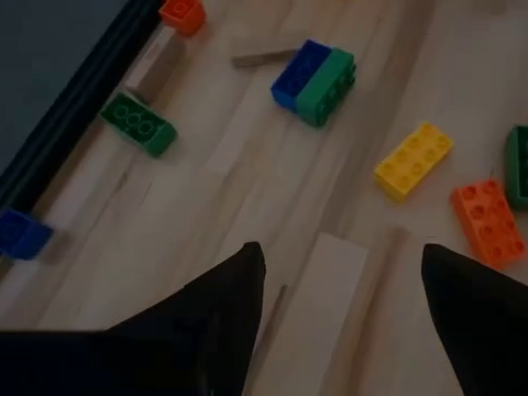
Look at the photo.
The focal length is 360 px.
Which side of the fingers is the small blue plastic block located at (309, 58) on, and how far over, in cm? 1.7 centimetres to the left.
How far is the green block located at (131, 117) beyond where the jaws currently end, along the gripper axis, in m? 0.227 metres.
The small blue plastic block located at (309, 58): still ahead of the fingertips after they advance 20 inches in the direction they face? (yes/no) No.
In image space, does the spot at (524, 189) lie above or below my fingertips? Above.
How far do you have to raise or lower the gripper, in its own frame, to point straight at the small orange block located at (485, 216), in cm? 4.5 centimetres down.
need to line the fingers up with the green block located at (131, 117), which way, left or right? Left.
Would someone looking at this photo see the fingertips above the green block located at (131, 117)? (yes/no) No.
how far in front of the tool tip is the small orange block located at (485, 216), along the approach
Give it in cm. 14.7 centimetres.
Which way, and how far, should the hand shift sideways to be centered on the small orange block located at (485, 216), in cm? 11.5 centimetres to the right.
